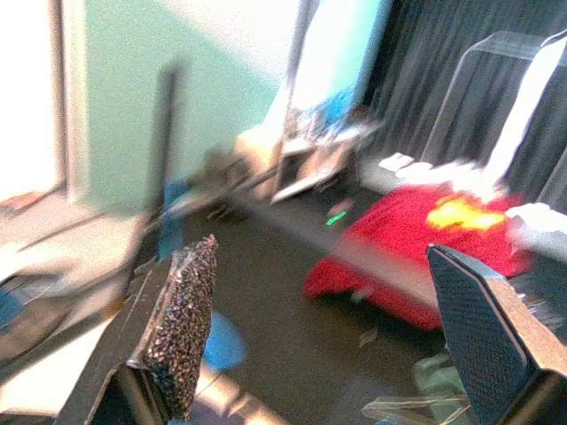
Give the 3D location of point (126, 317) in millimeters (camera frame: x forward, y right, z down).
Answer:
(81, -36, 25)

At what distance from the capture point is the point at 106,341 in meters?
0.07

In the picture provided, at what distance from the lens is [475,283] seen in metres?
0.09

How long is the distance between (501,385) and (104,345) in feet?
0.26

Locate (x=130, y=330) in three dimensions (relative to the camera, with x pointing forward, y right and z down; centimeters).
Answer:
(7.2, -3.1, 2.5)

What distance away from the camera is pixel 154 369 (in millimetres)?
69

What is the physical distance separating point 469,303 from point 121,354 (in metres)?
0.08

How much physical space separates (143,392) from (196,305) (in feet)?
0.07

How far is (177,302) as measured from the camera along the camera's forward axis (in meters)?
0.08

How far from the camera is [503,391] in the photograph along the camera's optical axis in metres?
0.07

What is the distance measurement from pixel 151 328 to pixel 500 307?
0.07 m

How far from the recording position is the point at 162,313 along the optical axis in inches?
3.02

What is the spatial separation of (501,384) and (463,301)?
0.069 ft

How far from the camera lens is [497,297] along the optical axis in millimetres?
81

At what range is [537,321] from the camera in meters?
0.07

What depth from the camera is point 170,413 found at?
69 mm

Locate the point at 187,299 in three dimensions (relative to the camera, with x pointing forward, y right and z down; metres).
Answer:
(0.082, -0.022, 0.021)
